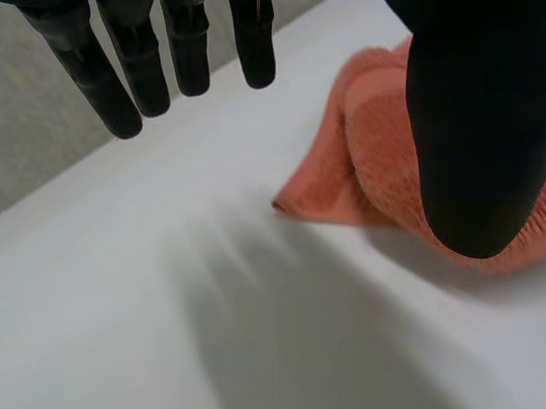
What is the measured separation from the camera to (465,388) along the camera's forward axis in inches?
5.73

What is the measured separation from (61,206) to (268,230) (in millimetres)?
344

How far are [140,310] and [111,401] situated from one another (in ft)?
0.194

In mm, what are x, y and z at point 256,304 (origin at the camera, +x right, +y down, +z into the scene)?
(-9, 56, 214)

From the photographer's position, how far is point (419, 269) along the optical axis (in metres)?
0.189

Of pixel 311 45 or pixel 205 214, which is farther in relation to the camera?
pixel 311 45

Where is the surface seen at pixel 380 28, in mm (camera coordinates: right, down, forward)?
(124, -205, 453)

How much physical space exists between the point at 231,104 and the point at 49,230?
0.263 metres

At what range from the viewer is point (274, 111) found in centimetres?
40.4

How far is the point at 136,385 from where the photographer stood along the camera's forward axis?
20.8 cm

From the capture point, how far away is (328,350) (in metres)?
0.177

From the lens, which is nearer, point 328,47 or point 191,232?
point 191,232

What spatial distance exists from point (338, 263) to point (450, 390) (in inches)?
3.22

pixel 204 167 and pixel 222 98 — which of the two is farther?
pixel 222 98

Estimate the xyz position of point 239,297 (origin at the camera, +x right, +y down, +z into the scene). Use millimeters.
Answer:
(-19, 54, 223)

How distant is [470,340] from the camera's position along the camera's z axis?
0.515 feet

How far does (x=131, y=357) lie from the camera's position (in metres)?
0.225

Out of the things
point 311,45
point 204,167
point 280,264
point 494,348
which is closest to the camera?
point 494,348

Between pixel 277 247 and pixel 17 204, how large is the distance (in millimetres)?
533

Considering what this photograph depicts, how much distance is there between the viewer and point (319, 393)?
0.540 feet

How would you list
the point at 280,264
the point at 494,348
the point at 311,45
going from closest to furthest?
the point at 494,348
the point at 280,264
the point at 311,45

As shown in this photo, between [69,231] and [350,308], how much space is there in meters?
0.337

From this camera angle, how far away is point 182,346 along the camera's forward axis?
0.214 m
